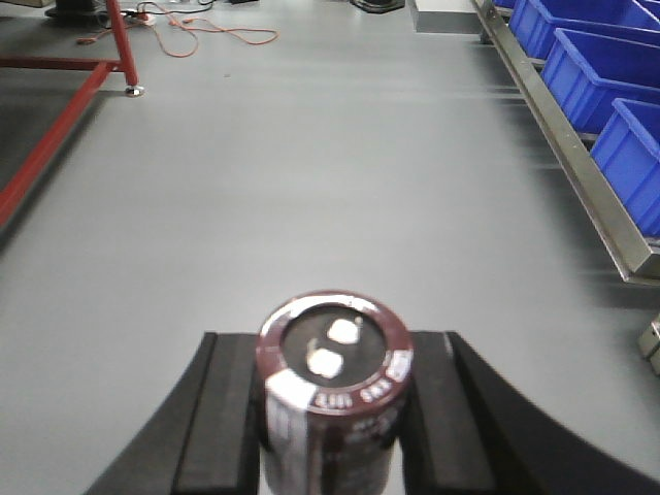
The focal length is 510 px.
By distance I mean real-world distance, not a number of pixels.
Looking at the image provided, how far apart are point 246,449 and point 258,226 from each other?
62.62 inches

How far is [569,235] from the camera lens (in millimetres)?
1702

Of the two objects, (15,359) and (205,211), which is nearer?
(15,359)

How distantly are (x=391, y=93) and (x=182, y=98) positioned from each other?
38.64 inches

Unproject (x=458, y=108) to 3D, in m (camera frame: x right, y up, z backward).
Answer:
(0.597, 0.565, -2.369)

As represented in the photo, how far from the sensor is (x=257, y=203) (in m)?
1.751

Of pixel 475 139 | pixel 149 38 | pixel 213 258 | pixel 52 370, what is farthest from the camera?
pixel 149 38

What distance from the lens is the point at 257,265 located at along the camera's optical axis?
5.066ft

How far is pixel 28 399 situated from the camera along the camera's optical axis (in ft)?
3.928

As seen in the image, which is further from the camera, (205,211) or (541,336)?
(205,211)

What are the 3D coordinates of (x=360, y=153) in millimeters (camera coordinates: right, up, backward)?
(124, 310, -2034)

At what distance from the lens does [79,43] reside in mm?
3049

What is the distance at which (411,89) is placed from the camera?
2517 millimetres

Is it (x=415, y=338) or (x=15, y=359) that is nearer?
(x=415, y=338)

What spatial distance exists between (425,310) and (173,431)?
140.5 cm

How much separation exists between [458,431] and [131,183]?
189.1 centimetres

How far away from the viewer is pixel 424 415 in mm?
94

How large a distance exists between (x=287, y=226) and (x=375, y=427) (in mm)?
1581

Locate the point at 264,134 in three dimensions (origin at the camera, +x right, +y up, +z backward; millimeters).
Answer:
(-266, 395, -2092)

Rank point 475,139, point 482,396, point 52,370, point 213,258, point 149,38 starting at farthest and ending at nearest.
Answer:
point 149,38 > point 475,139 > point 213,258 > point 52,370 > point 482,396

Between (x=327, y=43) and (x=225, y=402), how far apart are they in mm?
3068

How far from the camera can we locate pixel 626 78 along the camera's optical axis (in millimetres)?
2166

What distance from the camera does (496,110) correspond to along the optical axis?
234.1cm
